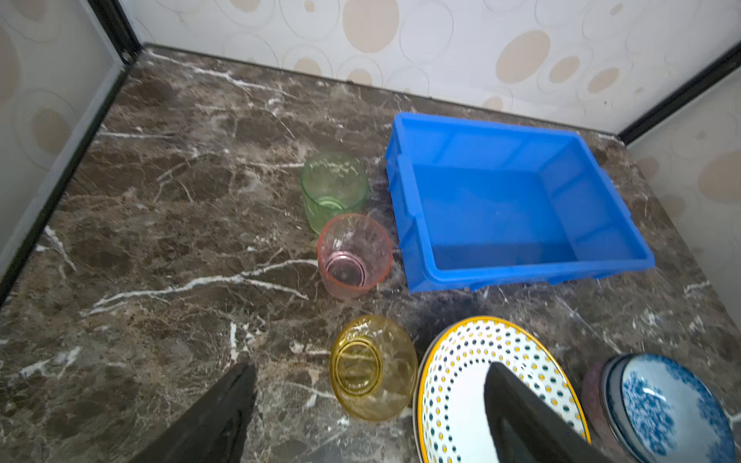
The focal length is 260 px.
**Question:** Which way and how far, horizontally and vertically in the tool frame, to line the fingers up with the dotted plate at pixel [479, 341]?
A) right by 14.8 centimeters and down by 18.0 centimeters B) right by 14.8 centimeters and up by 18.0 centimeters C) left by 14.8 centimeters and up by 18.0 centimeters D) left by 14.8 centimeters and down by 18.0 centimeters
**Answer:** A)

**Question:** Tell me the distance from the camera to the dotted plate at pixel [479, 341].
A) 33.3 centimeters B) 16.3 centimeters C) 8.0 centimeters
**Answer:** A)

